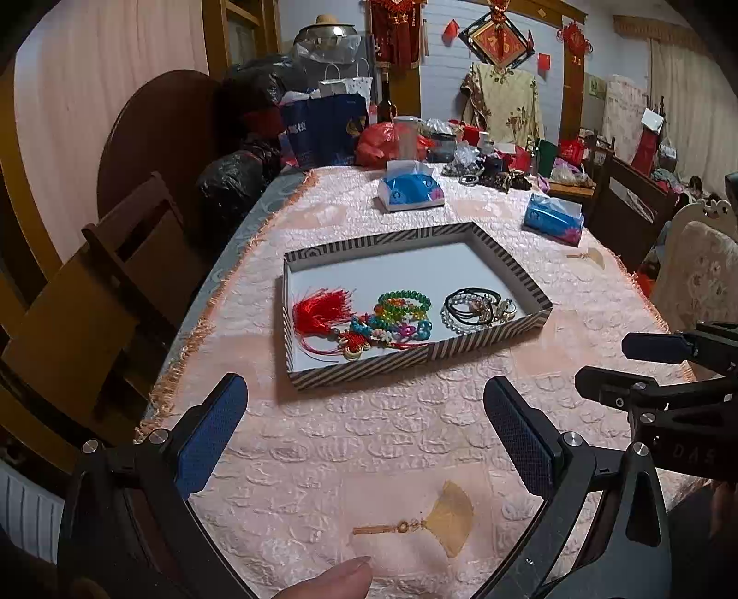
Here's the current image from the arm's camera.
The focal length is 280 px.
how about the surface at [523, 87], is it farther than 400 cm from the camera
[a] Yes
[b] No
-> b
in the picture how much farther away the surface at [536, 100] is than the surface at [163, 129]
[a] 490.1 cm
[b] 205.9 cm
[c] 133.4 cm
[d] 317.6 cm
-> c
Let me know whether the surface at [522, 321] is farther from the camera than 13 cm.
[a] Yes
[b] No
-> a
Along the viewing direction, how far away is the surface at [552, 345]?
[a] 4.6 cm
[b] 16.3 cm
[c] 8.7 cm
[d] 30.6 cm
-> d
